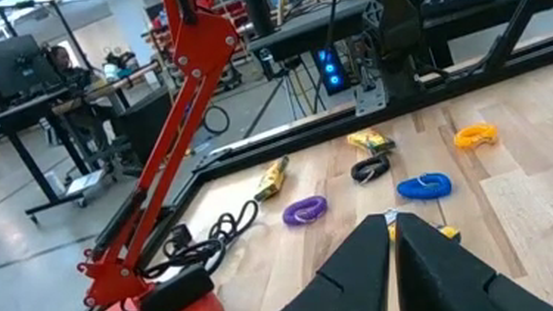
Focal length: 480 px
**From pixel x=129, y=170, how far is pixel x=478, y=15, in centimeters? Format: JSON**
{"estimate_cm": 433.9}

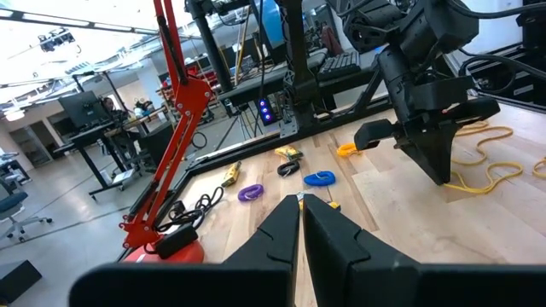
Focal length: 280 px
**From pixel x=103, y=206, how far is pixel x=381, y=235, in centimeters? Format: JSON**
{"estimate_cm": 449.4}

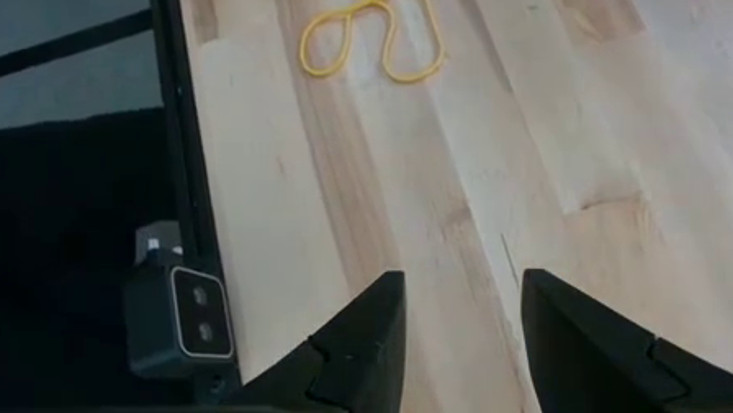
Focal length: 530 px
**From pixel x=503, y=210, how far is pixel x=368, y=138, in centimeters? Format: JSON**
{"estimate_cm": 8.9}

